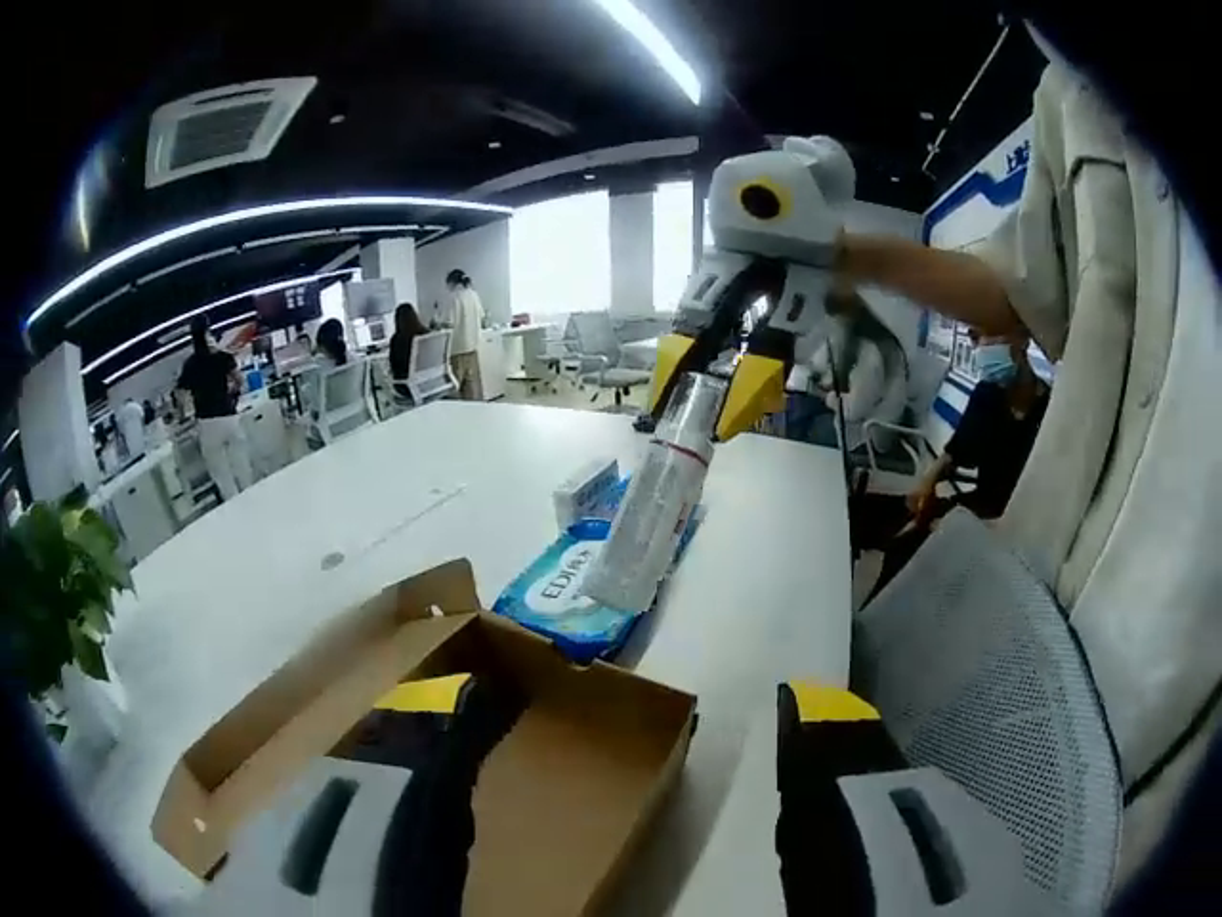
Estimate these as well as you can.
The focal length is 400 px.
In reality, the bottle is 3.3 cm wide.
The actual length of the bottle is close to 12.2 cm.
